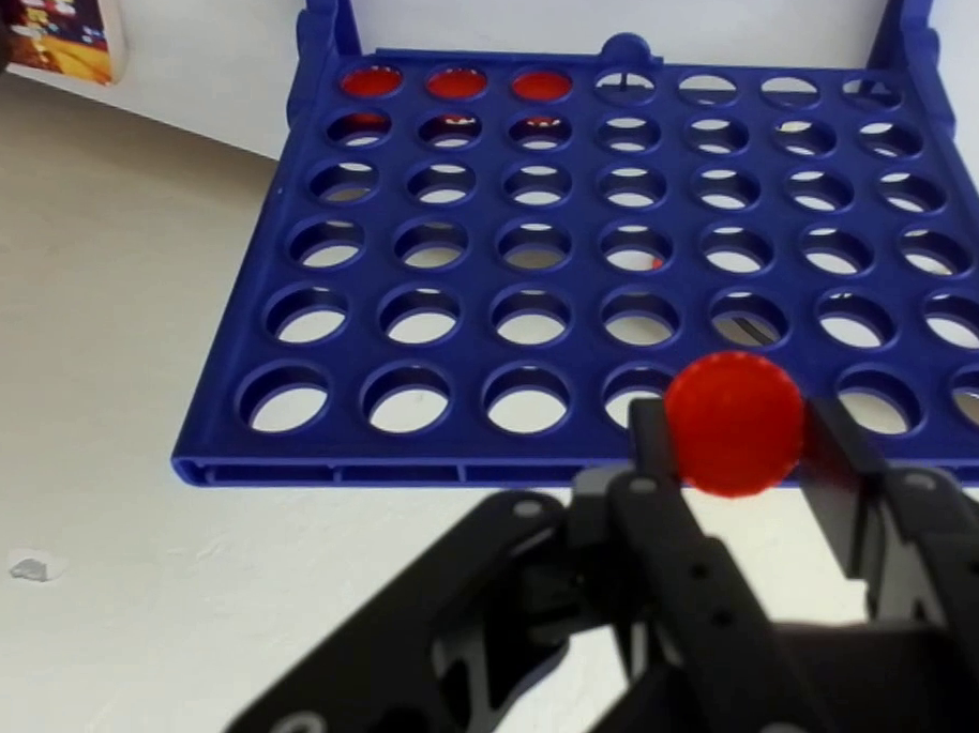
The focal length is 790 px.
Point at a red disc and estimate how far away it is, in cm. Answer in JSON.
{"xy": [733, 424], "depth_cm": 17.1}
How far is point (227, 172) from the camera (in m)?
0.46
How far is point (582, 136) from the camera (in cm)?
30.6
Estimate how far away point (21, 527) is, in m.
0.33
